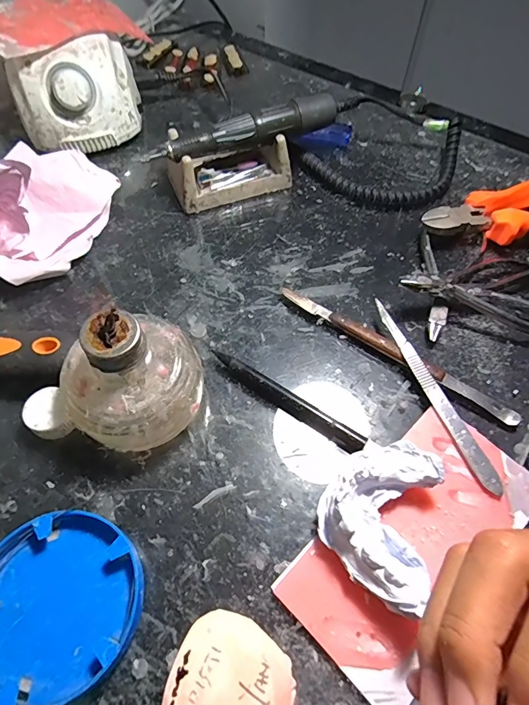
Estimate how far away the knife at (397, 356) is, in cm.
28.4
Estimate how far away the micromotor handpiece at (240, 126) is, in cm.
34.1
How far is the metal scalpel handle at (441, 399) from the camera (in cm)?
26.3
